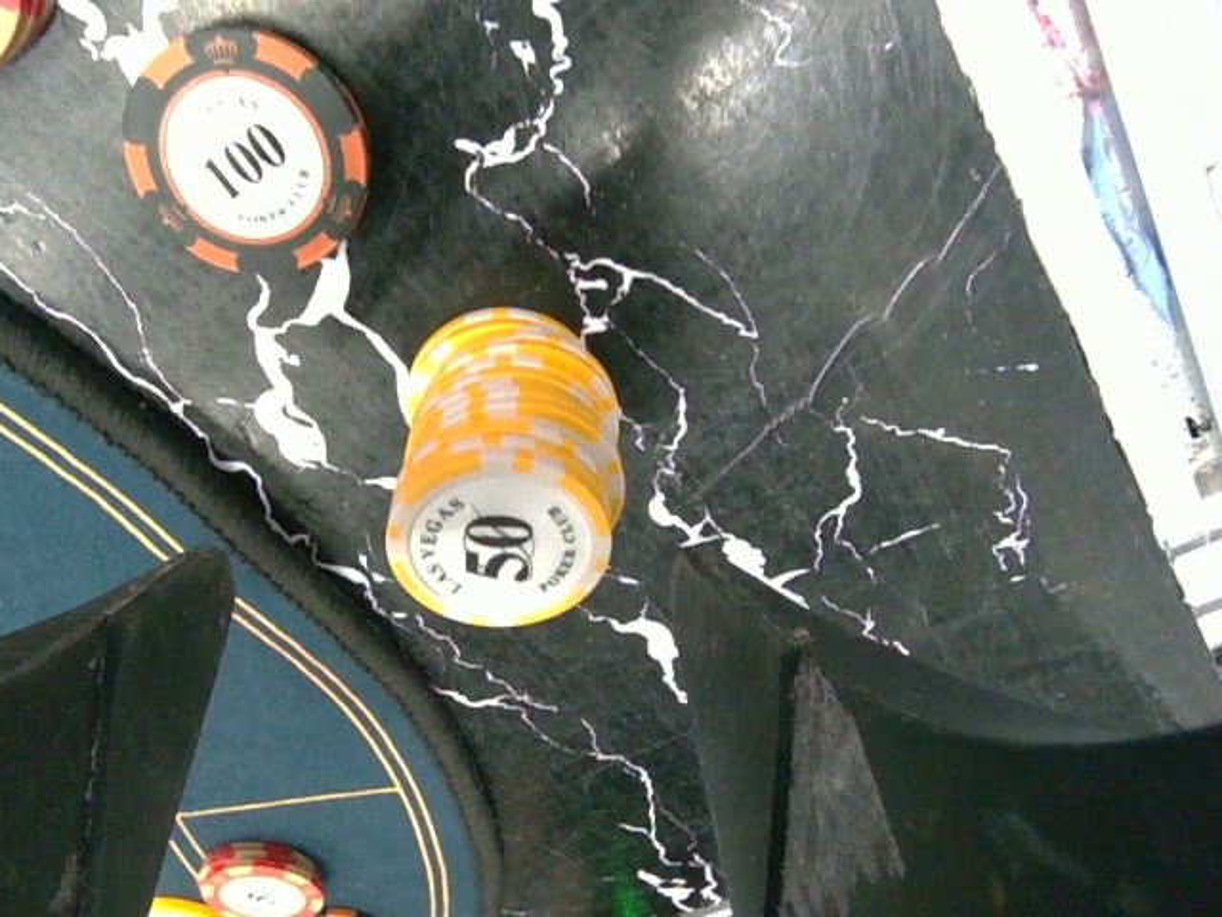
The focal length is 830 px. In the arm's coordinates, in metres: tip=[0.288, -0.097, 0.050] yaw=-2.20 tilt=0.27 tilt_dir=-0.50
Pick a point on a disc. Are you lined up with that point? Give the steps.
Disc: at (243, 125)
Where the gripper would land: (446, 564)
Error right in the picture ≈ -0.033 m
Error up in the picture ≈ 0.069 m
Picture right, in the arm's axes = (cos(yaw), sin(yaw)) = (cos(-2.20), sin(-2.20)) = (-0.589, -0.808)
Picture up, in the arm's axes = (-sin(yaw), cos(yaw)) = (0.808, -0.589)
Move = error right × picture right + error up × picture up = -0.033 × (-0.589, -0.808) + 0.069 × (0.808, -0.589) = (0.075, -0.014) m
Goal = tip + move = (0.288, -0.097) + (0.075, -0.014) = (0.363, -0.111) m
Distance to move = √(0.075² + (-0.014)²) = 0.076 m
Lined up (within 0.02 m)? 0.076 ≥ 0.02, so no
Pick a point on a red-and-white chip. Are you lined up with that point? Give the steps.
Red-and-white chip: at (260, 877)
Where the gripper would land: (446, 564)
Error right in the picture ≈ -0.065 m
Error up in the picture ≈ -0.160 m
Picture right, in the arm's axes = (cos(yaw), sin(yaw)) = (cos(-2.20), sin(-2.20)) = (-0.589, -0.808)
Picture up, in the arm's axes = (-sin(yaw), cos(yaw)) = (0.808, -0.589)
Move = error right × picture right + error up × picture up = -0.065 × (-0.589, -0.808) + (-0.160) × (0.808, -0.589) = (-0.091, 0.147) m
Goal = tip + move = (0.288, -0.097) + (-0.091, 0.147) = (0.197, 0.050) m
Distance to move = √((-0.091)² + 0.147²) = 0.173 m
Lined up (within 0.02 m)? 0.173 ≥ 0.02, so no
